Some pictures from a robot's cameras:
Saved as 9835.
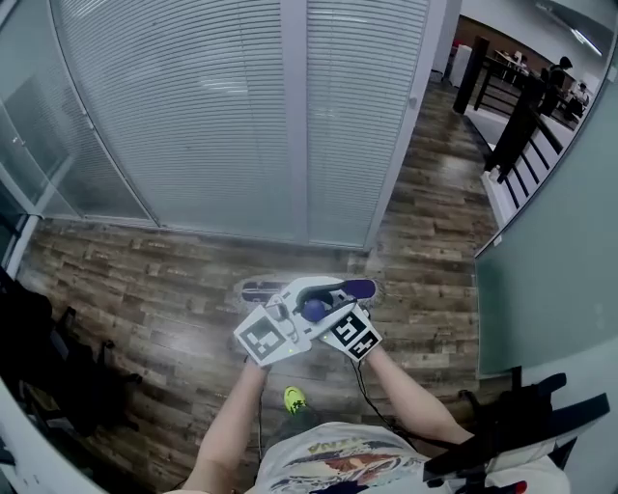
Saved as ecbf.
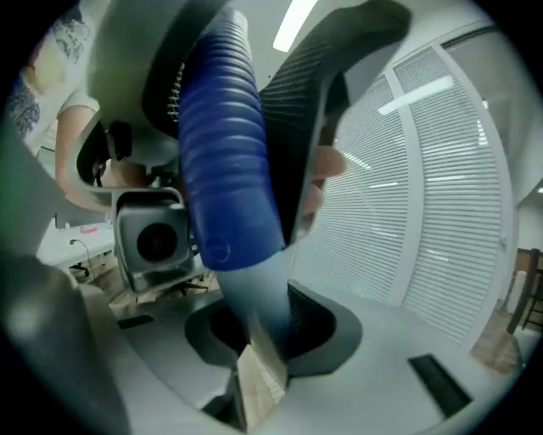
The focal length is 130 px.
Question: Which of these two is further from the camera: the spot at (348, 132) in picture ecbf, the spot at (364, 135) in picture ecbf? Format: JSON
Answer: {"value": "spot at (348, 132) in picture ecbf"}

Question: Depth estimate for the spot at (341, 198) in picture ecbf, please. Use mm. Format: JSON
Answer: {"value_mm": 1091}

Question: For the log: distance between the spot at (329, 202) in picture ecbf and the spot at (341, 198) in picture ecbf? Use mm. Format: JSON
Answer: {"value_mm": 161}

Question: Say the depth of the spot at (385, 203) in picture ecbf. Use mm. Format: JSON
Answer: {"value_mm": 690}

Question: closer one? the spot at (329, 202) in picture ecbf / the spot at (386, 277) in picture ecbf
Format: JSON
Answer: {"value": "spot at (386, 277) in picture ecbf"}

